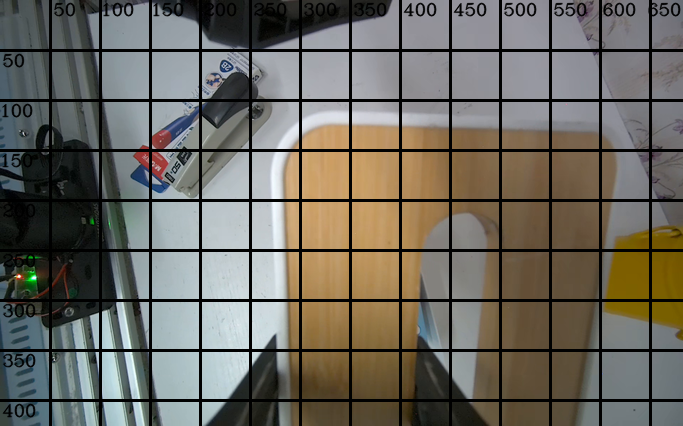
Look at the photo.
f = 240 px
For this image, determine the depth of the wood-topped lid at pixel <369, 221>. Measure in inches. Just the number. 2.8
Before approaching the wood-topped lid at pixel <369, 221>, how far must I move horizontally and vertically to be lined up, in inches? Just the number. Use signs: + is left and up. (-0.3, 2.1)
